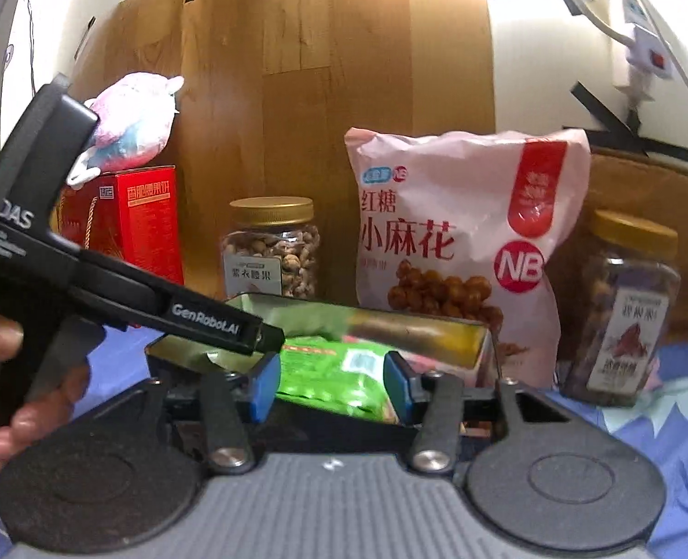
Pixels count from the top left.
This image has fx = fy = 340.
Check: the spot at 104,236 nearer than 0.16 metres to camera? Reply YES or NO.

NO

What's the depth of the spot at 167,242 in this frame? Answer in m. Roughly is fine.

0.38 metres

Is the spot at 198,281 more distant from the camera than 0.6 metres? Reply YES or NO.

NO

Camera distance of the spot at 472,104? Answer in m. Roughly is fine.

0.24 metres

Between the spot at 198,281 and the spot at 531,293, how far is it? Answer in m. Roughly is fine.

0.38 metres

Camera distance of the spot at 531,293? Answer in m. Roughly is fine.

0.23 metres

